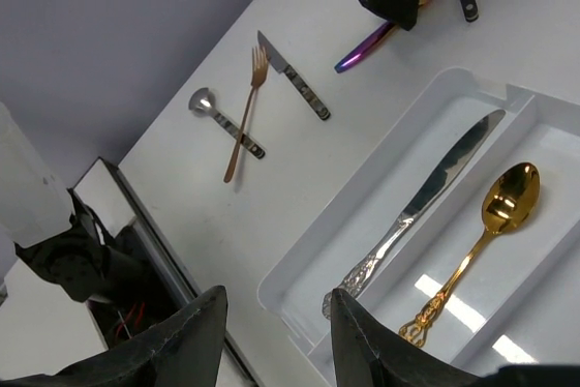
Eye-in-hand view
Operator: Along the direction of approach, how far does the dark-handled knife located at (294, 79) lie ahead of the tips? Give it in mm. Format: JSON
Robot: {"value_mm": 389}
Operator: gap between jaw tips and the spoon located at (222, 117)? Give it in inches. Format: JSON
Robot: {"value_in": 17.4}
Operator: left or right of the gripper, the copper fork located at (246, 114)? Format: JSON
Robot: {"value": "left"}
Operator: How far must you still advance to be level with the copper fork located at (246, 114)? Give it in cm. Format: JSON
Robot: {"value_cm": 38.3}
